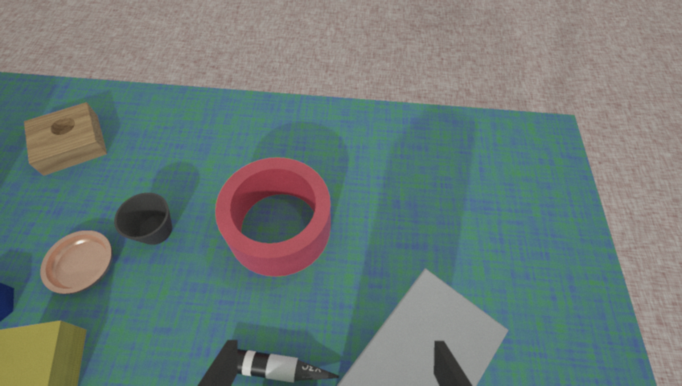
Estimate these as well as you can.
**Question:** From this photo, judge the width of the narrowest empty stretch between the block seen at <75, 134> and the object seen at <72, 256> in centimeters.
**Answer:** 9.2

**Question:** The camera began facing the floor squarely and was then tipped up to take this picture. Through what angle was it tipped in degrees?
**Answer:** 30

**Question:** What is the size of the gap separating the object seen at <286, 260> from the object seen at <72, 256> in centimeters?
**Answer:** 10.4

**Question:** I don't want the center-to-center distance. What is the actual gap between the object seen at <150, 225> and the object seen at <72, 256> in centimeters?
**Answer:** 2.0

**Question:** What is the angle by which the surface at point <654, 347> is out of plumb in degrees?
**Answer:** 90

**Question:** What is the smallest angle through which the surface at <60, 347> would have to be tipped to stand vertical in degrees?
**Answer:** 0

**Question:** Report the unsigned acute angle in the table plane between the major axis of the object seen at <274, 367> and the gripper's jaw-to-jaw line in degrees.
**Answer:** 8

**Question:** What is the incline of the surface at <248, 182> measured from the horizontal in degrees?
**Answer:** 89

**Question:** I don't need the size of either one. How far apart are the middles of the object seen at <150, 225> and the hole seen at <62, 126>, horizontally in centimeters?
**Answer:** 16.2

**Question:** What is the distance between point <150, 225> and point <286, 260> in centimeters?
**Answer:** 15.1

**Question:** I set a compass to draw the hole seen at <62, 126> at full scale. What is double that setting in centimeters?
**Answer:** 2.4

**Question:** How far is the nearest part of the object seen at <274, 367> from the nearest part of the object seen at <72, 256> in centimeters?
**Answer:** 13.4

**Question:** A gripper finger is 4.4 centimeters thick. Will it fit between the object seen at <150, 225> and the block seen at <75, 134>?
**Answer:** Yes

